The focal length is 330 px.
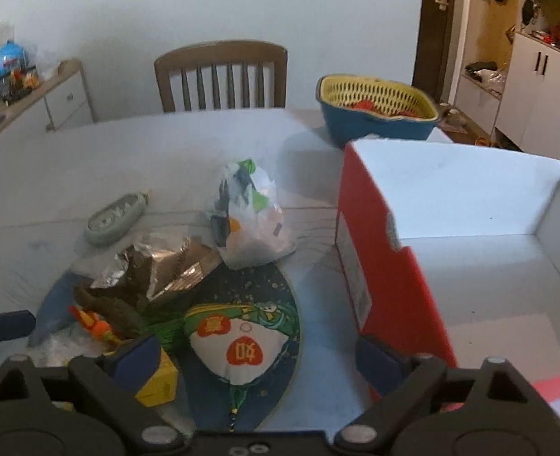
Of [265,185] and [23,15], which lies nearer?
[265,185]

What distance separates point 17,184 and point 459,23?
10.539ft

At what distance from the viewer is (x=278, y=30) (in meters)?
1.084

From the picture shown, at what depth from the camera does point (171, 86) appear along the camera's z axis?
1.117m

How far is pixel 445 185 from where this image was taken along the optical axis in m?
0.298

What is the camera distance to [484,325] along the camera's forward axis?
0.253 meters

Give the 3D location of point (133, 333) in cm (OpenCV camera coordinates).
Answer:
(-10.9, 7.7, 22.5)

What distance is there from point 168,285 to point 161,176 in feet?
0.732

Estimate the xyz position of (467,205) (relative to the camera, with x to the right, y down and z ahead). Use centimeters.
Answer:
(19.6, -2.7, 31.5)

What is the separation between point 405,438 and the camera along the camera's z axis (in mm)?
51

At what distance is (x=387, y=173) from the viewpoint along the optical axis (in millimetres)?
284

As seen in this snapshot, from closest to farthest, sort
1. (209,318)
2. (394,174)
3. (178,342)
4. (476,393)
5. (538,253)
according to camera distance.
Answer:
(476,393)
(209,318)
(178,342)
(394,174)
(538,253)

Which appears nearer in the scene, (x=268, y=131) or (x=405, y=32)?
(x=268, y=131)

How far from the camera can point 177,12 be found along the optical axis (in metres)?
0.993

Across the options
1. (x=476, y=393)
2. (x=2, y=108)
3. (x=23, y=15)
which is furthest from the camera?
(x=23, y=15)

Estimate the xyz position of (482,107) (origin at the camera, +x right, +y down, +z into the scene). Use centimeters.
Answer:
(167.9, -102.5, 231.1)

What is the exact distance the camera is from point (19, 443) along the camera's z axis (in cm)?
3.8

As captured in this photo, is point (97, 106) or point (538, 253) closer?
point (538, 253)

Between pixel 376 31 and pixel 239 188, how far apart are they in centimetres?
114.4

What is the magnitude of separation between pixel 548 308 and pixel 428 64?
3.049 meters

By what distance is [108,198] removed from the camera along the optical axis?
1.291 ft

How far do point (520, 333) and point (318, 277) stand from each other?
0.205 m

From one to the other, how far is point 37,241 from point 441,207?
0.459m
